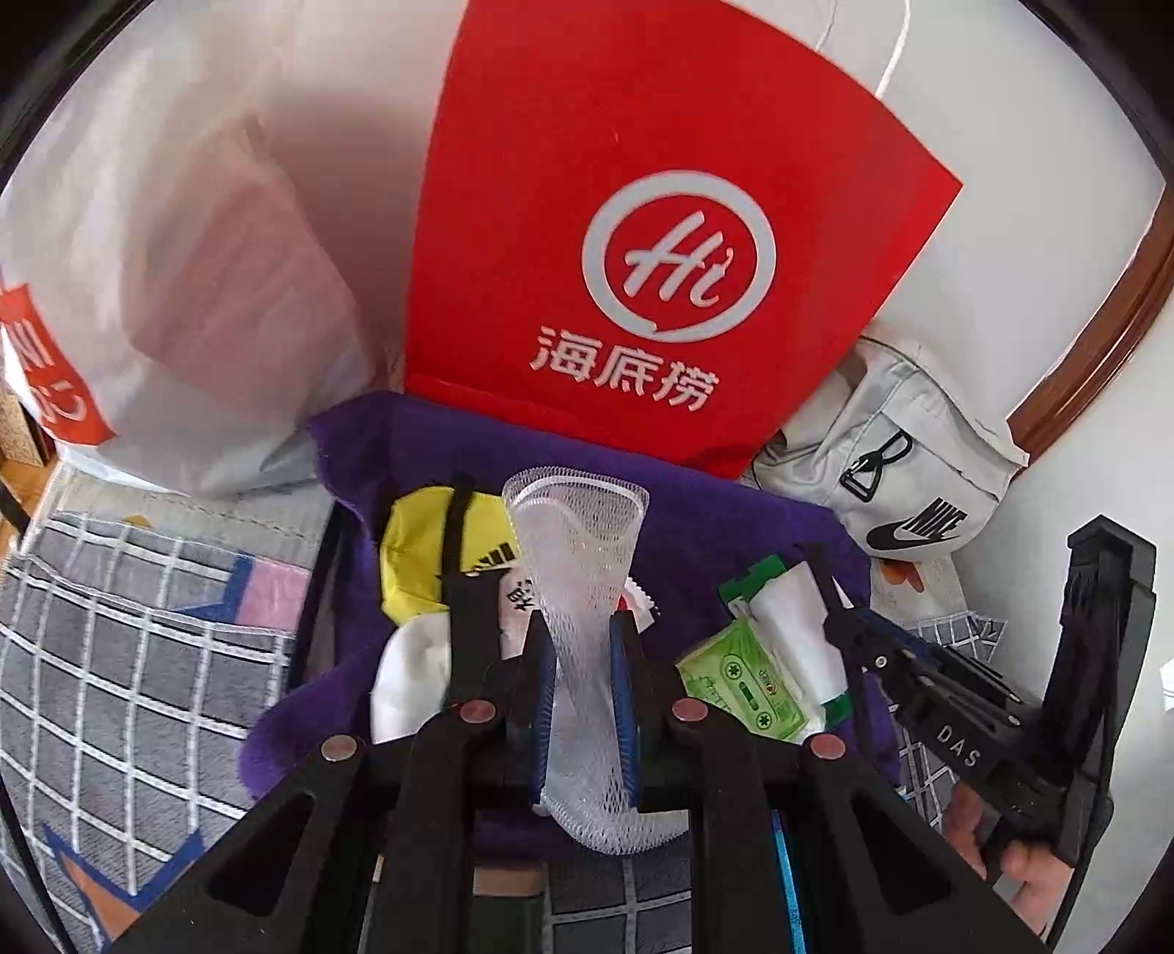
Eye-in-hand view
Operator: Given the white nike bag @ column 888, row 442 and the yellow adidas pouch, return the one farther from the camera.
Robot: the white nike bag
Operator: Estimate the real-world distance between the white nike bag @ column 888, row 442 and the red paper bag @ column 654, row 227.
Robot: 23.7 cm
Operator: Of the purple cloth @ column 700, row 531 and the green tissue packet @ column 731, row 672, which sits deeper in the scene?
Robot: the purple cloth
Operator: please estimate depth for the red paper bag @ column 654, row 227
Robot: 15.6 cm
